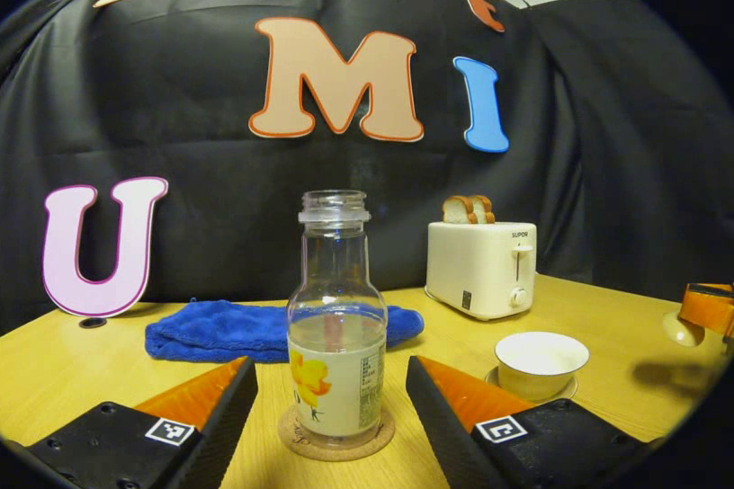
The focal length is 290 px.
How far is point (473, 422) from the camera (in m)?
0.073
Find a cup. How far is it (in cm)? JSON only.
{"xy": [541, 357], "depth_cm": 17.7}
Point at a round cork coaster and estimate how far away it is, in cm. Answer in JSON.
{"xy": [290, 433], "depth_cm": 16.4}
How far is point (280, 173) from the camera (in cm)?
49.1
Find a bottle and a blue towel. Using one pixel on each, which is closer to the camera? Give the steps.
Bottle: pixel (337, 312), depth ≈ 13.2 cm
Blue towel: pixel (218, 330), depth ≈ 30.5 cm
Comparison: 13.2 < 30.5
Closer: bottle
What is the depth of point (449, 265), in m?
0.451
